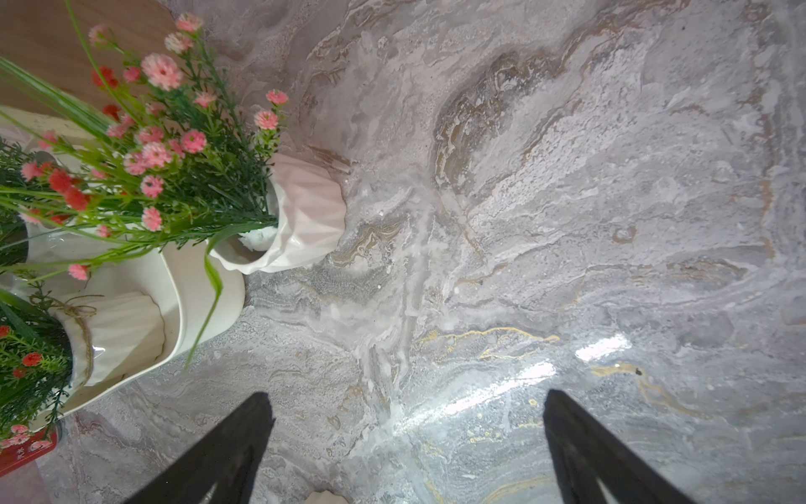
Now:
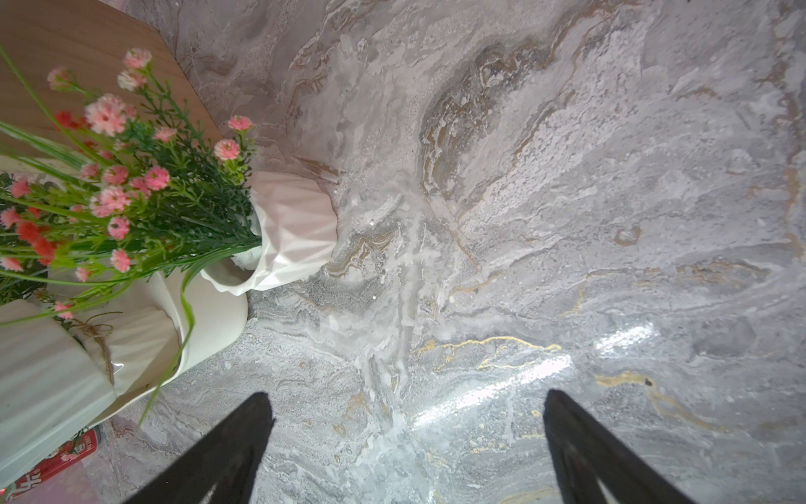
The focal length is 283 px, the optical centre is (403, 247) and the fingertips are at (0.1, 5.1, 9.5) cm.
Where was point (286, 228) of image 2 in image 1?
[301, 210]
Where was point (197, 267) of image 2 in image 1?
[217, 239]
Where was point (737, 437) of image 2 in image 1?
[716, 423]
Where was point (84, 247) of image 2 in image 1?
[111, 204]
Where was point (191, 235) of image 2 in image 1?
[215, 205]
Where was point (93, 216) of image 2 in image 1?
[126, 173]
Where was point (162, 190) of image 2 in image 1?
[196, 154]
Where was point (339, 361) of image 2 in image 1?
[338, 351]
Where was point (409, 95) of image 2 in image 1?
[426, 92]
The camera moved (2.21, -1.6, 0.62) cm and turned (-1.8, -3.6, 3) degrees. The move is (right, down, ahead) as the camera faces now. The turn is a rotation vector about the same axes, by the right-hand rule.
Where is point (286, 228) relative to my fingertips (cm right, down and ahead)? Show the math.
In image 1: (301, 210)
Lens distortion: small
With the camera's turn undone = (301, 210) rotated by (1.8, 3.6, -3) degrees = (318, 207)
Disparity in x = 318 - 286 = 32 px
Pixels from centre = 318 - 403 = -85 px
Depth = (focal length · move right - pixels from centre · move ahead) / disparity = (283 · 2.21 - (-85) · 0.62) / 32 = (625.43 - (-52.7)) / 32 = 678.13 / 32 = 21.2 cm
Right of the camera = (x - centre x) · depth / focal length = (286 - 403) · 21.2 / 283 = -8.8 cm
Down from the camera = (y - centre y) · depth / focal length = (228 - 247) · 21.2 / 283 = -1.4 cm
Offset = (right, down, depth) - fingertips = (-8.8, -1.4, 21.2) - (0.1, 5.1, 9.5) = (-8.9, -6.5, 11.7) cm
Is that point where the fingertips would close? no
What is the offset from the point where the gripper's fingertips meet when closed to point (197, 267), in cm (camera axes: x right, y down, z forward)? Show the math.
In image 1: (217, 239)
Lens distortion: small
With the camera's turn undone = (217, 239) rotated by (1.8, 3.6, -3) degrees = (241, 240)
Disparity in x = 241 - 197 = 44 px
Pixels from centre = 241 - 403 = -162 px
Depth = (focal length · move right - pixels from centre · move ahead) / disparity = (283 · 2.21 - (-162) · 0.62) / 44 = (625.43 - (-100.44)) / 44 = 725.87 / 44 = 16.5 cm
Right of the camera = (x - centre x) · depth / focal length = (197 - 403) · 16.5 / 283 = -12.0 cm
Down from the camera = (y - centre y) · depth / focal length = (267 - 247) · 16.5 / 283 = 1.2 cm
Offset = (right, down, depth) - fingertips = (-12.0, 1.2, 16.5) - (0.1, 5.1, 9.5) = (-12.1, -3.9, 7.0) cm
Is that point where the fingertips would close? no
